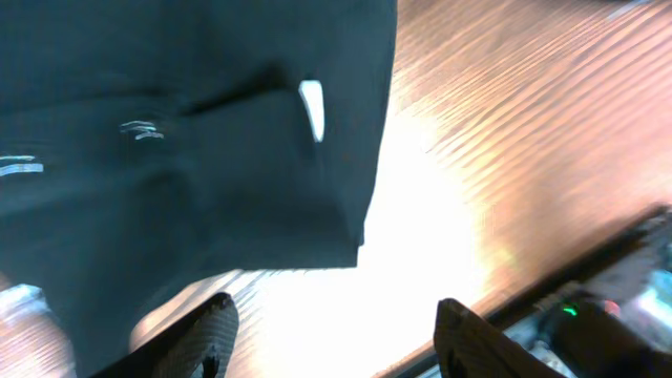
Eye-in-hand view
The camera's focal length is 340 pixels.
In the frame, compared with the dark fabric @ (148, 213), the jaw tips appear lower.
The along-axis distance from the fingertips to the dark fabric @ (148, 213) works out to 4.3 inches.
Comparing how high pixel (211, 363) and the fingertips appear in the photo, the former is lower.
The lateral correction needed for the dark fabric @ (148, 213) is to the left.
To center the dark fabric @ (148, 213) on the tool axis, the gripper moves 4.5 inches to the left and 1.3 inches down.
